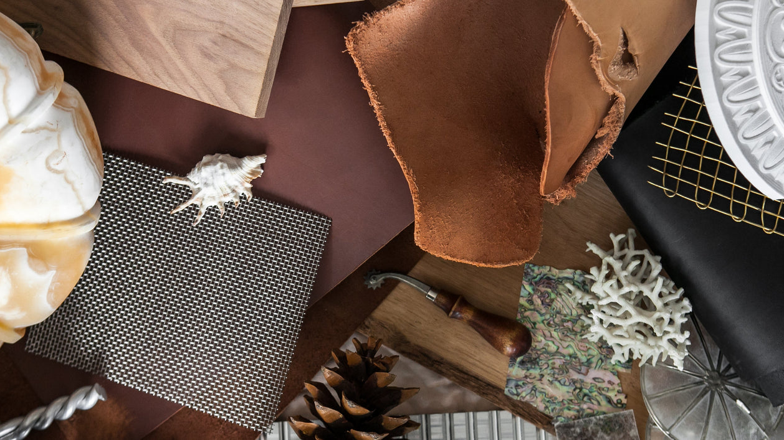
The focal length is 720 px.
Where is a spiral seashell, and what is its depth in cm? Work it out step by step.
Position in the image: (219, 182)
Edges: (170, 213), (266, 159)
Size in the image = sqrt((266 - 170)^2 + (213 - 159)^2) = 110 px
Actual size: about 8.9 cm
Depth = focal length * actual size / size in the image = 720 * 8.9 / 110 = 58.3 cm
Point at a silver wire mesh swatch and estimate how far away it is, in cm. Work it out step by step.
Position in the image: (189, 298)
Edges: (74, 290), (304, 306)
Size in the image = sqrt((304 - 74)^2 + (306 - 290)^2) = 231 px
Actual size: about 19.2 cm
Depth = focal length * actual size / size in the image = 720 * 19.2 / 231 = 59.8 cm
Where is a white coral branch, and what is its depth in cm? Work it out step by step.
Position in the image: (635, 304)
Edges: (593, 243), (680, 368)
Size in the image = sqrt((680 - 593)^2 + (368 - 243)^2) = 152 px
Actual size: about 13.5 cm
Depth = focal length * actual size / size in the image = 720 * 13.5 / 152 = 63.9 cm
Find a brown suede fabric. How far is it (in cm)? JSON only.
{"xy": [467, 106], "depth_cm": 59.7}
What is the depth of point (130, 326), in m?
0.59
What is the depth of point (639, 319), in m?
0.62
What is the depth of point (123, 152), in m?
0.60
